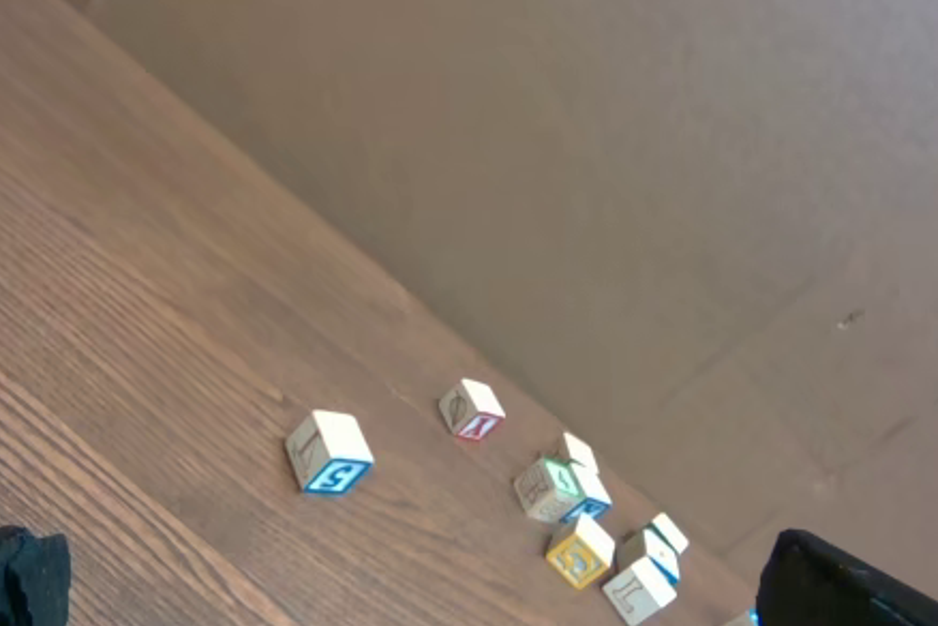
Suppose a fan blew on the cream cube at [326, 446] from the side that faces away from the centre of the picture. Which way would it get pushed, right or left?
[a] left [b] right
b
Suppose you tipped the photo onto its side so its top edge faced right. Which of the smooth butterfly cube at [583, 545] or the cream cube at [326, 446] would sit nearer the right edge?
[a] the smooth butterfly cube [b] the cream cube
b
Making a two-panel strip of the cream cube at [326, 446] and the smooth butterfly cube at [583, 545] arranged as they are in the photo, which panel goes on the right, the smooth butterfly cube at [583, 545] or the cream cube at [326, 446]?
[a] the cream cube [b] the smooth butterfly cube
b
